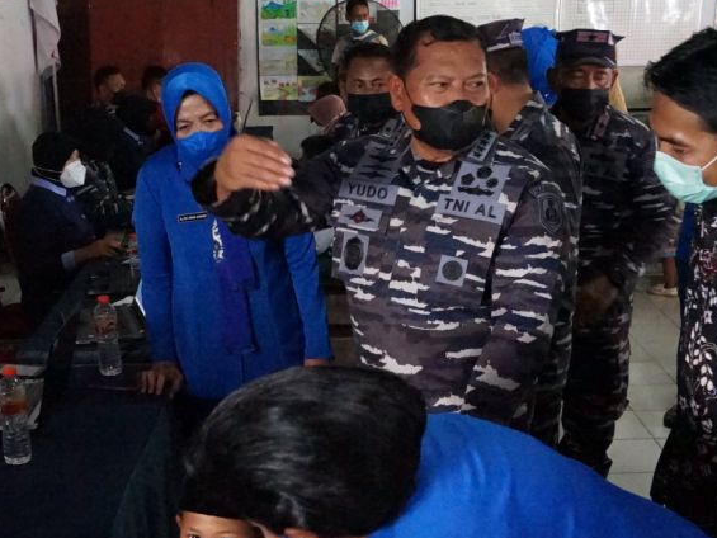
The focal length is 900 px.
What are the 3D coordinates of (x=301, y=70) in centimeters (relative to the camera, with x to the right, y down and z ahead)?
(-47, -160, 741)

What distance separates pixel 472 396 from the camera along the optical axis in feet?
5.81

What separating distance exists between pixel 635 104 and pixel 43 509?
6.62 m

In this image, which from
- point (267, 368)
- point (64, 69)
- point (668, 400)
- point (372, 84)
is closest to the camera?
point (267, 368)

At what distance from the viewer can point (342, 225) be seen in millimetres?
1936

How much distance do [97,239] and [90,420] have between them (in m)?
1.99

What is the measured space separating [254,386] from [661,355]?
4174 millimetres

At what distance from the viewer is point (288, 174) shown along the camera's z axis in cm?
166

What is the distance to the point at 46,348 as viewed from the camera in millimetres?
2781

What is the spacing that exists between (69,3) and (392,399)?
6.84 meters

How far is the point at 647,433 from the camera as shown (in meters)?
3.86

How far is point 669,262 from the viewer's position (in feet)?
19.5

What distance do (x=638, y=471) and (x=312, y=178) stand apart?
7.08ft

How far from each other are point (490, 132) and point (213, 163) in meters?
0.57

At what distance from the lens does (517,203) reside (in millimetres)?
1781

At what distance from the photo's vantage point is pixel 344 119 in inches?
146

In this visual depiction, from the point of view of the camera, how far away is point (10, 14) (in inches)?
253

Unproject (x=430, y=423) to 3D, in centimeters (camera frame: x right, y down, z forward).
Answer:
(9, 19, 109)

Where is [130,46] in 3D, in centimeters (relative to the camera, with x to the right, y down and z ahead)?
(-175, -169, 689)

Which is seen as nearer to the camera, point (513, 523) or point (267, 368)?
point (513, 523)

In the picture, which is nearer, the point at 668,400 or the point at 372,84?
the point at 372,84

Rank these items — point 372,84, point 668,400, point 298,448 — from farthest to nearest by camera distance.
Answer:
point 668,400, point 372,84, point 298,448

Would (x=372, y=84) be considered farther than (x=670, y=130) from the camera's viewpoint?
Yes
